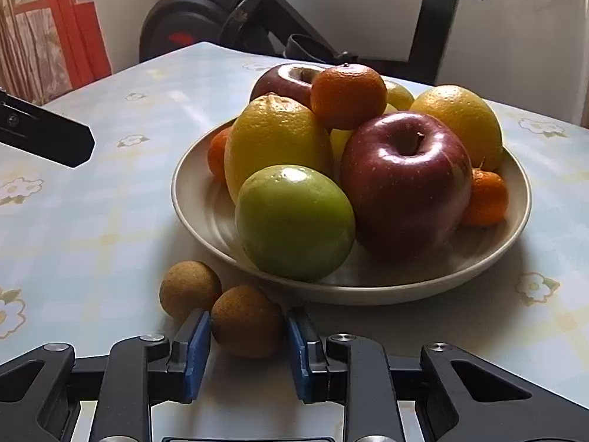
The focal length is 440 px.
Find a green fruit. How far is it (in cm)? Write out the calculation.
Location: (292, 213)
Opposite edges: (235, 216), (354, 229)
Apparent span = √((354 - 235)² + (229 - 216)²) = 120 px
True span ≈ 4.6 cm
Distance from the camera = focal length · true span / apparent span = 440 · 4.6 / 120 = 16.9 cm
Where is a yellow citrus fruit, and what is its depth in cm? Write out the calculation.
Location: (276, 131)
Opposite edges: (225, 154), (324, 129)
Apparent span = √((324 - 225)² + (154 - 129)²) = 102 px
True span ≈ 4.9 cm
Distance from the camera = focal length · true span / apparent span = 440 · 4.9 / 102 = 21.1 cm
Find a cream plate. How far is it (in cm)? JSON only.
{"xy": [204, 208], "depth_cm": 24.1}
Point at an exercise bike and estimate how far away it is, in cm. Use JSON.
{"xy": [220, 3], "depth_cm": 90.8}
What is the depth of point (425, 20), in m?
0.67
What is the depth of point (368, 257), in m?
0.20
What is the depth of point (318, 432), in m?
0.14
